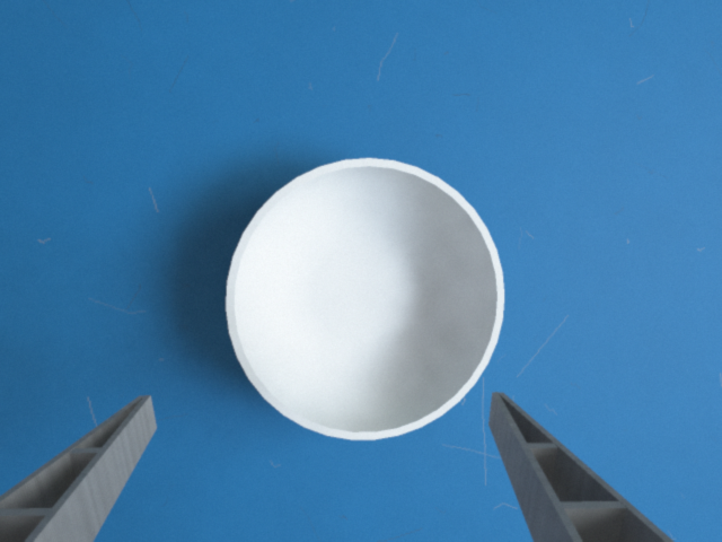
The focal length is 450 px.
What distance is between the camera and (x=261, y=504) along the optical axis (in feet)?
0.68

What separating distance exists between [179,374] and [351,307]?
0.08 m

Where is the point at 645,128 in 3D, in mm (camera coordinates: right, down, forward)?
(144, -72, 228)

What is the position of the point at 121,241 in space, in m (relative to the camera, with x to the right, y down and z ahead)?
(-0.102, -0.013, 0.191)

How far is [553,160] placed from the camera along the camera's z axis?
0.22m

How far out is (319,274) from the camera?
0.20 meters

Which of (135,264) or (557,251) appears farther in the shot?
(557,251)

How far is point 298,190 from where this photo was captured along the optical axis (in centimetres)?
17.3

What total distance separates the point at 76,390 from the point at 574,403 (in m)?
0.23

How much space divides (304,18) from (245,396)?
0.17 m

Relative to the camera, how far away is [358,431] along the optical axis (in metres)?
0.18

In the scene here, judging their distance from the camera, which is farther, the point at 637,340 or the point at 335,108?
the point at 637,340

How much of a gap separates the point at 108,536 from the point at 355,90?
8.85 inches

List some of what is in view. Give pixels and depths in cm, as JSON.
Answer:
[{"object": "bowl", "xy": [364, 298], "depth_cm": 20.5}]

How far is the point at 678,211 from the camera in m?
0.23

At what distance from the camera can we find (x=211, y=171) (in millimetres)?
196

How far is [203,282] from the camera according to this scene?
0.648ft

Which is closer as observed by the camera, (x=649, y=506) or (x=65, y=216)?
(x=65, y=216)
